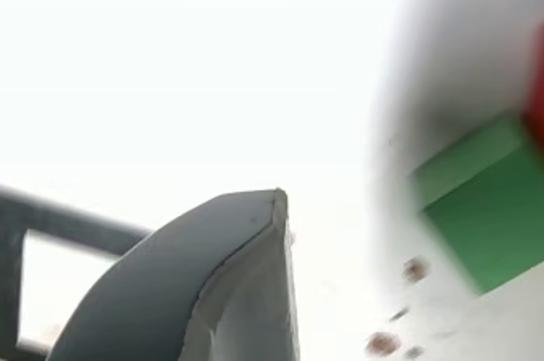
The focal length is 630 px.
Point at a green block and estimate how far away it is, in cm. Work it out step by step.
Location: (488, 190)
Endpoints: (459, 143), (532, 264)
Size in pixels = sqrt((532 - 459)^2 + (264 - 143)^2) = 141 px
Physical size: about 5.0 cm
Distance = focal length * physical size / size in pixels = 630 * 5.0 / 141 = 22.3 cm
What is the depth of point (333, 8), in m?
0.22
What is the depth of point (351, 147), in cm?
24.0
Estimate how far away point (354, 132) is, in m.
0.24
